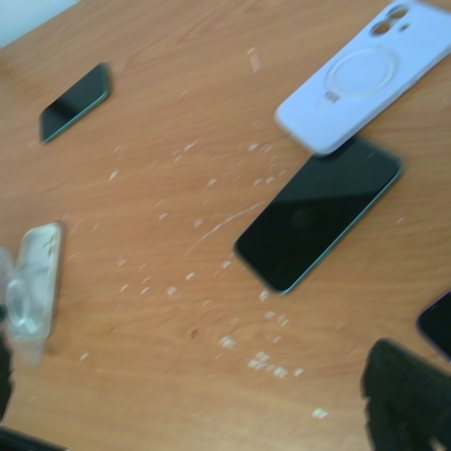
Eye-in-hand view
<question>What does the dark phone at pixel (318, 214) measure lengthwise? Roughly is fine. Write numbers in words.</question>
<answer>fifteen centimetres</answer>
